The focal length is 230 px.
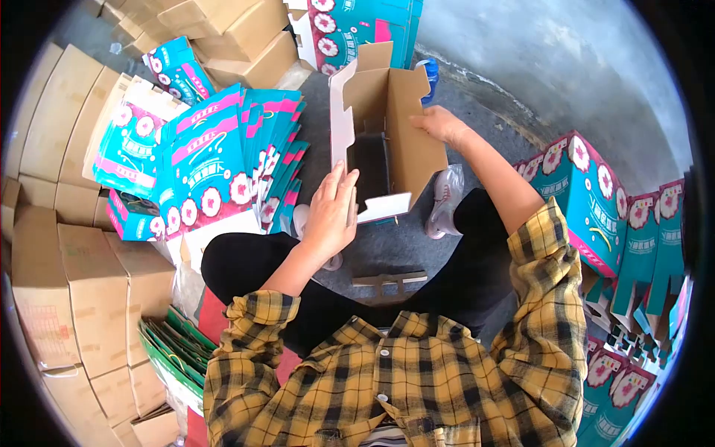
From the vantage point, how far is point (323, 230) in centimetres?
33.0

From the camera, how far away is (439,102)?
781mm

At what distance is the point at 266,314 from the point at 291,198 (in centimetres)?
52.5

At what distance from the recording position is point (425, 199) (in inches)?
29.43

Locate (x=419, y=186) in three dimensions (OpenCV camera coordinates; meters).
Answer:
(0.118, -0.062, 0.380)

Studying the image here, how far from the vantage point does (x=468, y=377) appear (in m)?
0.181

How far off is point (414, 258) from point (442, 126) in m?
0.518

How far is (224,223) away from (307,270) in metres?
0.446

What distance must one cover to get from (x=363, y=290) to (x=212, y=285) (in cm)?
51.3

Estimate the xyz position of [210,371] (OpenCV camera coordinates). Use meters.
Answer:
(-0.193, 0.205, 0.218)

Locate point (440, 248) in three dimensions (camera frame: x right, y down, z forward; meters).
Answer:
(0.310, 0.091, 0.744)

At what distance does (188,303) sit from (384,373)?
1060mm

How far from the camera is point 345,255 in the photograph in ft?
2.468

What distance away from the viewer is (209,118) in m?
0.630

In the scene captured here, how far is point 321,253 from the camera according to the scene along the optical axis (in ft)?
1.080

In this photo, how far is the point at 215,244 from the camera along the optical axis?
364 mm

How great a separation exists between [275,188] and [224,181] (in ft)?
0.590

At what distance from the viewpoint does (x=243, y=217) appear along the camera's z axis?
2.005 ft
